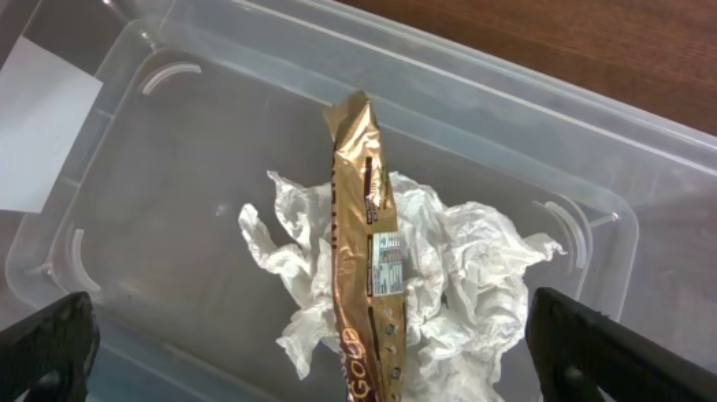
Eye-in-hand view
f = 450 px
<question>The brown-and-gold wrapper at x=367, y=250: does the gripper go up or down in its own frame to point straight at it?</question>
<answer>Shift down.</answer>
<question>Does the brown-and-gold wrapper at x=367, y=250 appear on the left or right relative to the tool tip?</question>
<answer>Pretty sure it's right.</answer>
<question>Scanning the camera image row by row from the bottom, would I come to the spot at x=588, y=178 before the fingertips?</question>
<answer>No.</answer>
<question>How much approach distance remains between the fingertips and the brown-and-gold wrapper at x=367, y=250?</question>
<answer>About 9.9 centimetres along the axis.</answer>
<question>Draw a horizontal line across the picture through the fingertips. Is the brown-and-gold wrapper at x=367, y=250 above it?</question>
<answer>Yes.</answer>
